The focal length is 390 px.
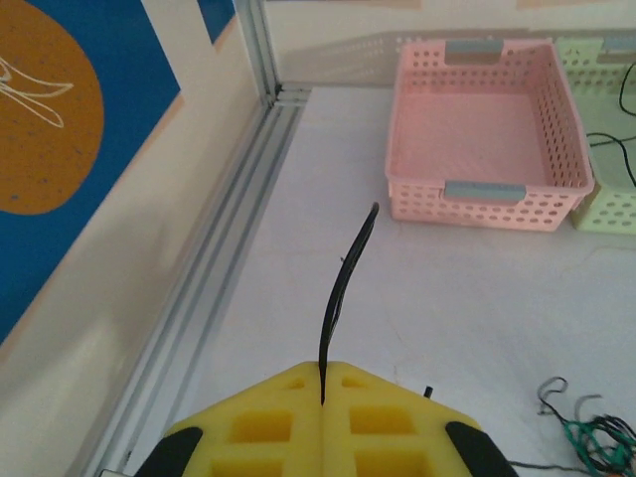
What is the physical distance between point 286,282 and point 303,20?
1.471 feet

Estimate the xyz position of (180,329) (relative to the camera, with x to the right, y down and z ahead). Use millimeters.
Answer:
(-160, 106, 452)

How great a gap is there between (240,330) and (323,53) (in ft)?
1.636

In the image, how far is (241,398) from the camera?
74mm

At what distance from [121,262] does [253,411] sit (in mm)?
407

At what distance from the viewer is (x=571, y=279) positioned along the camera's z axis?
420 mm

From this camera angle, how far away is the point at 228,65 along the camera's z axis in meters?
0.603

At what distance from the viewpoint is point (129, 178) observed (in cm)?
42.2

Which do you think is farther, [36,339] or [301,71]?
[301,71]

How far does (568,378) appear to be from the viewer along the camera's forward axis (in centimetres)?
36.2

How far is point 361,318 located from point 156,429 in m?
0.235

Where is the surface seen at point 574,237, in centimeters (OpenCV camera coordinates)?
(29.7, -0.1, 44.9)

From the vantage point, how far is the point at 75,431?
38.6 cm

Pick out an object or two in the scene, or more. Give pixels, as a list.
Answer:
- black wire (343, 288)

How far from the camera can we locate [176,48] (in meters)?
0.476

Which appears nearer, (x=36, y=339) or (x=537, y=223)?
(x=36, y=339)

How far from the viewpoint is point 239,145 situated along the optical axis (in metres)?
0.647
